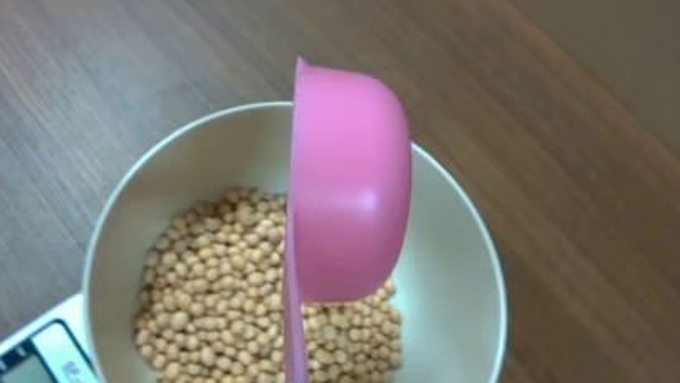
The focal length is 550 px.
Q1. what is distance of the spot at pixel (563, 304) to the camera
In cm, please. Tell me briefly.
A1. Roughly 34.9 cm from the viewpoint.

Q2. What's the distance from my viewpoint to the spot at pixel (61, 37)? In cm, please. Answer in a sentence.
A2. The spot at pixel (61, 37) sits about 36.2 cm away.

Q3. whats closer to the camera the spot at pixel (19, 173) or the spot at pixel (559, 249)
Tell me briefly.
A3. Looks like the spot at pixel (19, 173).

